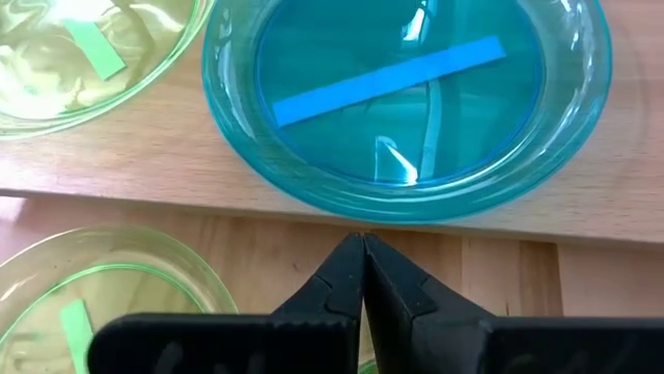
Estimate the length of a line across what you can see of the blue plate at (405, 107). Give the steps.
True span ~ 15.6 cm
Opposite edges: (212, 111), (600, 111)
Span in pixels = 600 - 212 = 388 px
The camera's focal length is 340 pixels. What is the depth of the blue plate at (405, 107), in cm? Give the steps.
Depth = focal length * true span / span in pixels = 340 * 15.6 / 388 = 13.7 cm
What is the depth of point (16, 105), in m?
0.155
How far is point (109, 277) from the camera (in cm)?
16.9
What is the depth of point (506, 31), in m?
0.144
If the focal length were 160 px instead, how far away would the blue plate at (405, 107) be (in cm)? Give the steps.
Depth = focal length * true span / span in pixels = 160 * 15.6 / 388 = 6.4 cm
